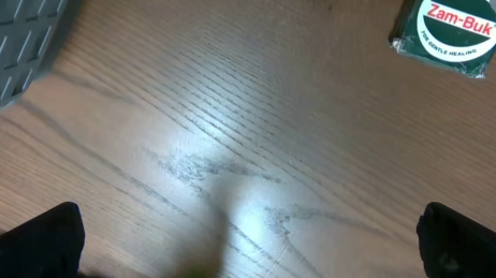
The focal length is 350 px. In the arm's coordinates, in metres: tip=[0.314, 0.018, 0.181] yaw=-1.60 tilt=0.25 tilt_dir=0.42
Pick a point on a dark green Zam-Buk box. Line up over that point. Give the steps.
Dark green Zam-Buk box: at (453, 26)
Where the gripper would land: (272, 87)
Gap right in the picture ≈ 0.120 m
Gap up in the picture ≈ 0.052 m
Picture right, in the arm's axes = (cos(yaw), sin(yaw)) = (cos(-1.60), sin(-1.60)) = (-0.029, -1.000)
Picture up, in the arm's axes = (-sin(yaw), cos(yaw)) = (1.000, -0.029)
Move = gap right · picture right + gap up · picture up = 0.120 · (-0.029, -1.000) + 0.052 · (1.000, -0.029) = (0.049, -0.122) m
New position = tip + move = (0.314, 0.018) + (0.049, -0.122) = (0.363, -0.104) m
Distance to move = √(0.049² + (-0.122)²) = 0.131 m
Lined up before moving (within 0.02 m)? 0.131 ≥ 0.02, so no
